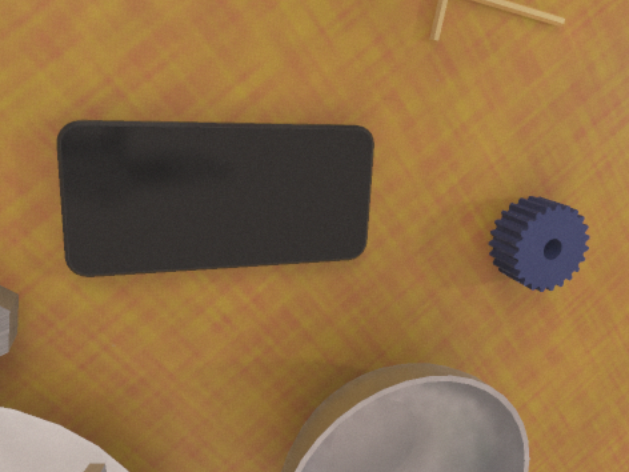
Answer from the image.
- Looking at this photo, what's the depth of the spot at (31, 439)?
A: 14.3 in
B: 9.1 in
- B
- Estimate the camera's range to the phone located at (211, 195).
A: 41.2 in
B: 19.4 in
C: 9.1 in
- C
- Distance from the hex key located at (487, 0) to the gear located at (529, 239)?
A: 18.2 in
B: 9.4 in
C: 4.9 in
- C
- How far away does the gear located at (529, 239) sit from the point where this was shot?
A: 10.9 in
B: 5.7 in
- A
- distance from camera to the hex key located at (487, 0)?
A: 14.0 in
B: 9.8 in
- B
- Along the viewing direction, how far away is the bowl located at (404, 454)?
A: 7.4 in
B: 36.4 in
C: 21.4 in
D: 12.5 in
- D
